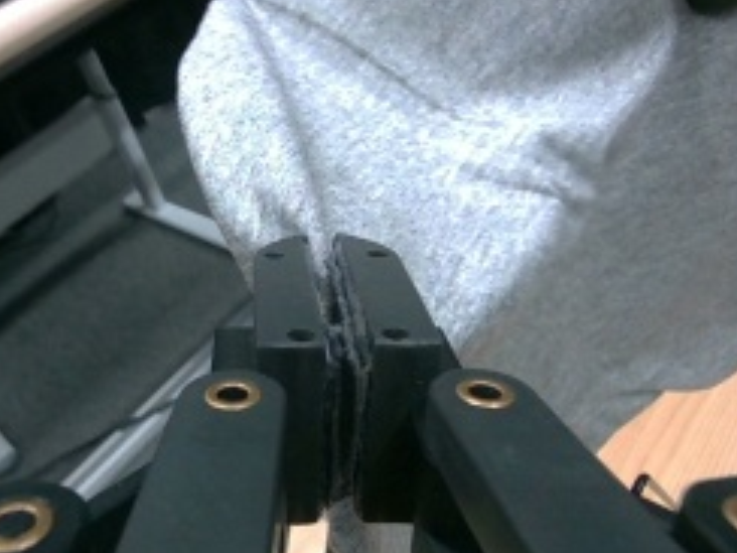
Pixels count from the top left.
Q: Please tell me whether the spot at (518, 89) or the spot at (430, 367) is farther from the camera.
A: The spot at (518, 89) lies farther out.
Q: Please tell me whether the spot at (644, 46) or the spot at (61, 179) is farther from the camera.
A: The spot at (61, 179) lies farther out.
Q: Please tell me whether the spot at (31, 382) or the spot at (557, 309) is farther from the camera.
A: The spot at (31, 382) lies farther out.
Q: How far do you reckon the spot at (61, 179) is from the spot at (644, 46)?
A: About 65.4 inches.
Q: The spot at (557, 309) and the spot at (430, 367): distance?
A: Around 4.3 inches, point to point.
